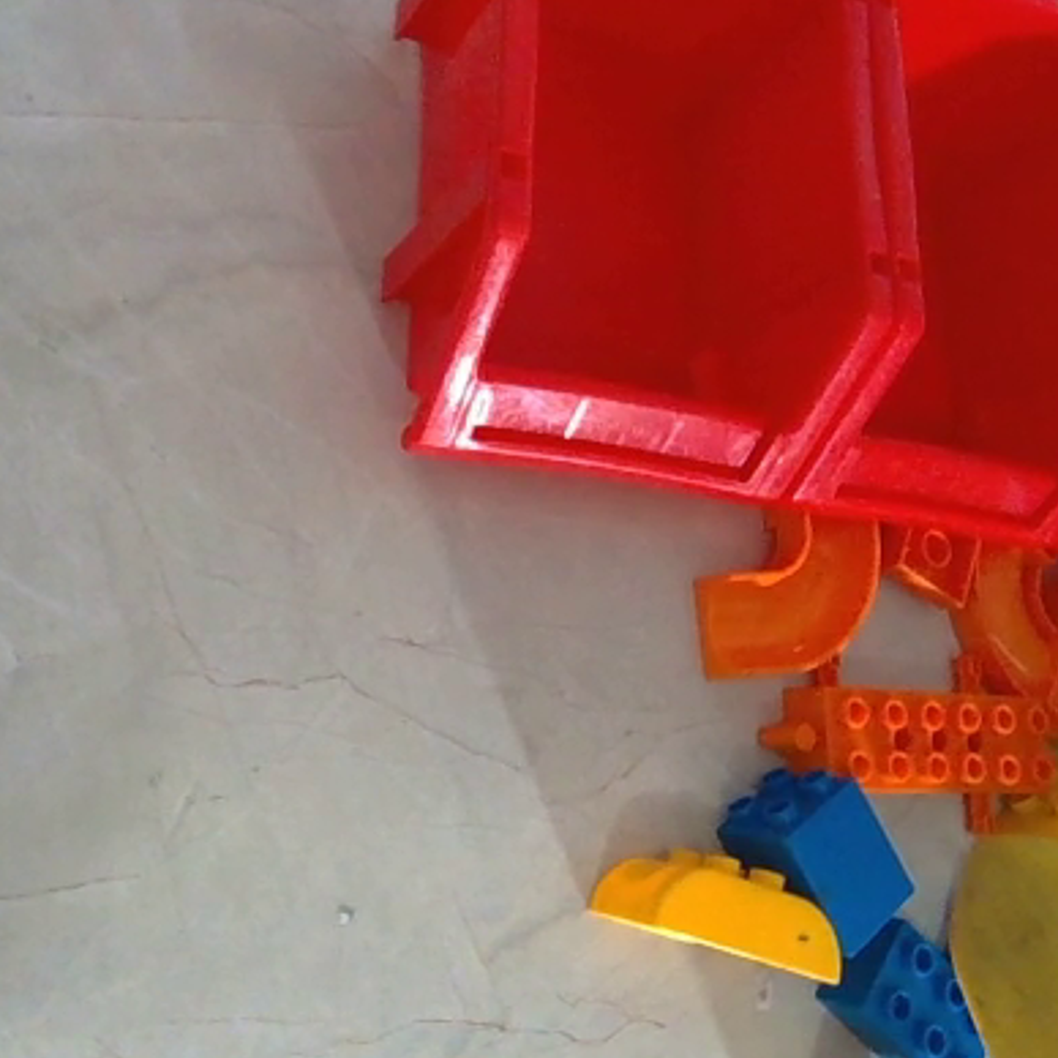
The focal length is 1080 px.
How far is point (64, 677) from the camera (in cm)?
26.0
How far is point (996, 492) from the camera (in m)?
0.347
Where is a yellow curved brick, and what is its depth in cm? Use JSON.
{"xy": [691, 898], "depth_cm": 27.9}
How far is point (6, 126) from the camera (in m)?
0.283
